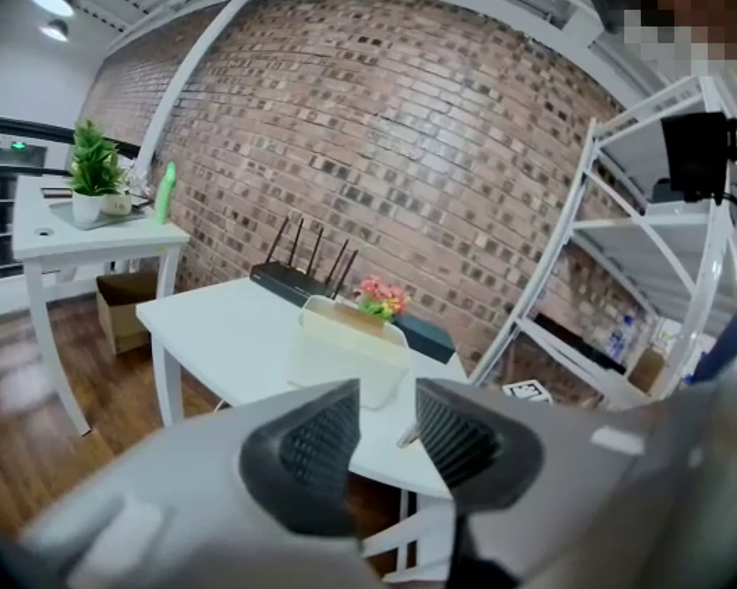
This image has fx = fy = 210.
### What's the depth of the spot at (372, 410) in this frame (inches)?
Roughly 14.9 in

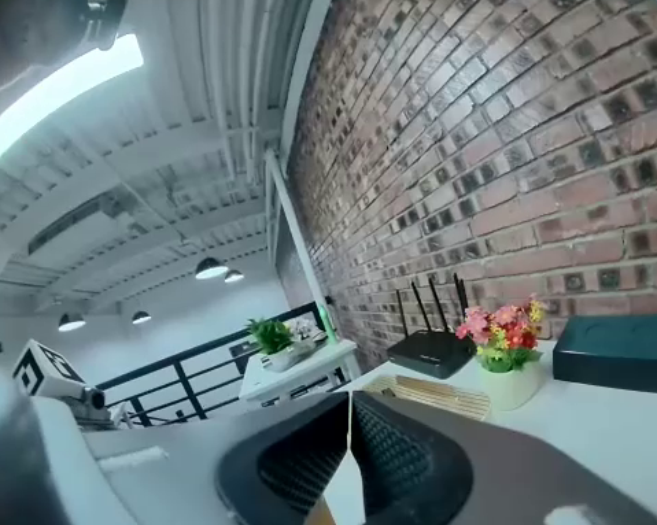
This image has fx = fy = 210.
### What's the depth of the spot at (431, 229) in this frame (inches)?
Roughly 25.1 in

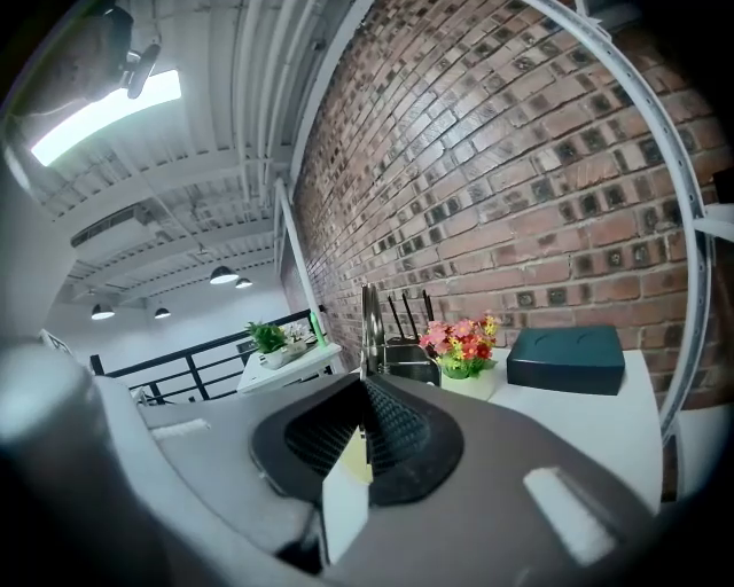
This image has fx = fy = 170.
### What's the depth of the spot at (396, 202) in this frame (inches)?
Roughly 24.8 in

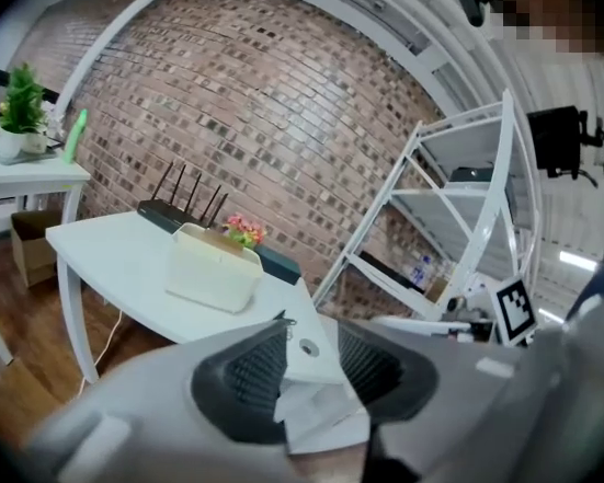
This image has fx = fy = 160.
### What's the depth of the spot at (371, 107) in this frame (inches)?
Roughly 29.4 in

